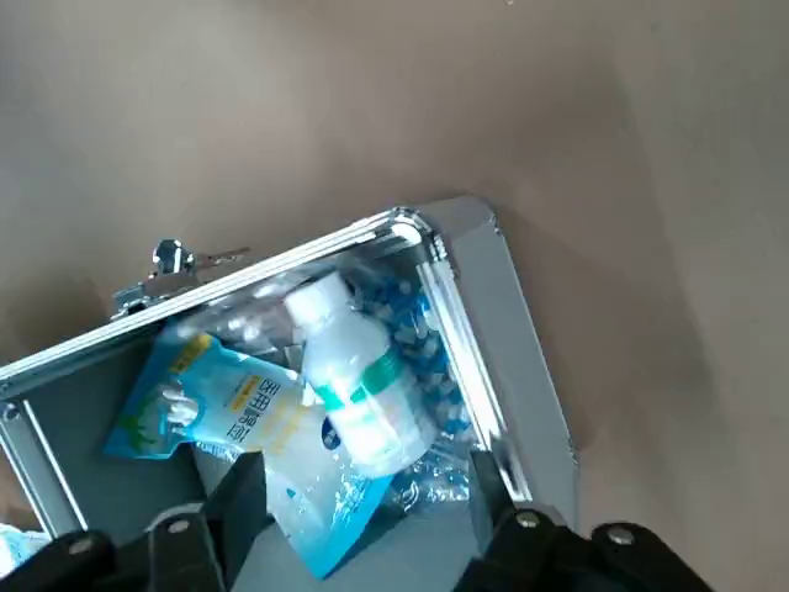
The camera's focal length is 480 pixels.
Operator: Is the small disinfectant bottle near [358, 389] less than 4 centimetres from the gripper's fingertips?
Robot: no
